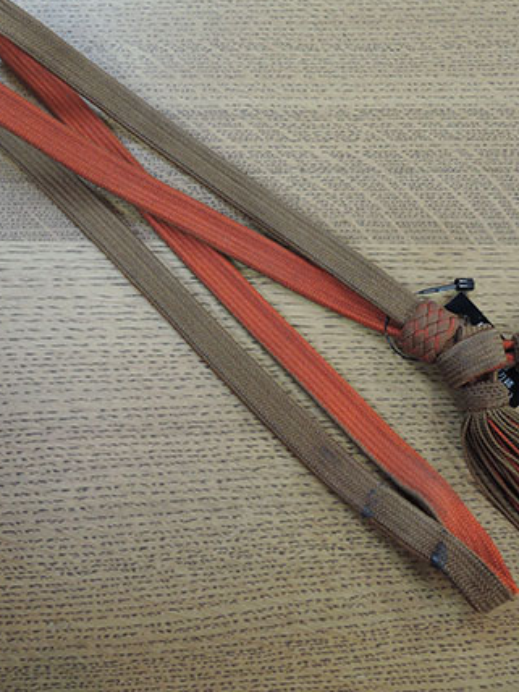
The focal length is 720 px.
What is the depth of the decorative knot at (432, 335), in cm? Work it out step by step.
Endpoints: (443, 306), (408, 359)
True span ≈ 2.1 cm
Span in the image = √((443 − 408)² + (359 − 306)²) = 64 px
Distance from the camera = focal length × true span ÷ span in the image = 720 × 2.1 ÷ 64 = 23.6 cm
